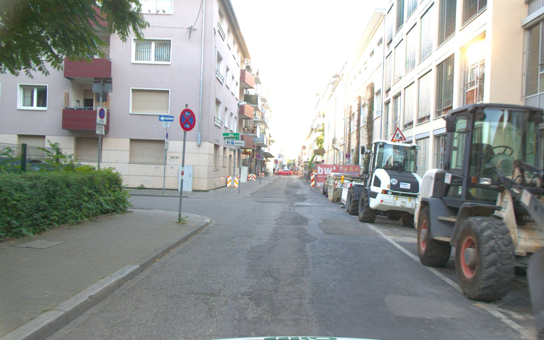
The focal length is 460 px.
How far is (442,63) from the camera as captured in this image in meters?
21.1

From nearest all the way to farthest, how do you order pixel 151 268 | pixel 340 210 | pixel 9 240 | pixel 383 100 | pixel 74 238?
pixel 151 268, pixel 9 240, pixel 74 238, pixel 340 210, pixel 383 100

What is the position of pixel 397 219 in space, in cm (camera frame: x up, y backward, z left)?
(-177, -1628, -431)

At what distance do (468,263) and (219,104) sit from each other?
81.5ft

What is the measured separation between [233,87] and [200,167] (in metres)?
12.3

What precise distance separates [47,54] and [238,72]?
28.9m

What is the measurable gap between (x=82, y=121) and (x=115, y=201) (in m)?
14.3

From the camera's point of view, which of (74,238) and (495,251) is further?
(74,238)

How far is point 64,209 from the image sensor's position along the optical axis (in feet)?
31.9

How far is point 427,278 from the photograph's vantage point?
738 cm

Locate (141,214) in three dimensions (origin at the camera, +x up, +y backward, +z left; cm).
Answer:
(-152, -1549, 456)

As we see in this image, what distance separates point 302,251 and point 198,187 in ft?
58.3

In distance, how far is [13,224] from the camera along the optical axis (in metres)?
8.01

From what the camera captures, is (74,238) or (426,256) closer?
(426,256)

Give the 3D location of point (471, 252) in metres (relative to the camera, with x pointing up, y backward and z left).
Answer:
(-1.09, -6.13, -2.62)

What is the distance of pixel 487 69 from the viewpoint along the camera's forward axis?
16.1 meters

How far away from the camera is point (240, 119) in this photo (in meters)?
42.2

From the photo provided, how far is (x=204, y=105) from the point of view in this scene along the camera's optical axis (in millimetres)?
26356

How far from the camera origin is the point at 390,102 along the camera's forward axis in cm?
3163

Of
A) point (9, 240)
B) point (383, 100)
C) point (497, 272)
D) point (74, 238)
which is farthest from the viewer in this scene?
point (383, 100)

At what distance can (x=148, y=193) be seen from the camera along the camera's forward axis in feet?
86.1

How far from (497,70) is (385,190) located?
6393 mm

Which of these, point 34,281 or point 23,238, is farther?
point 23,238
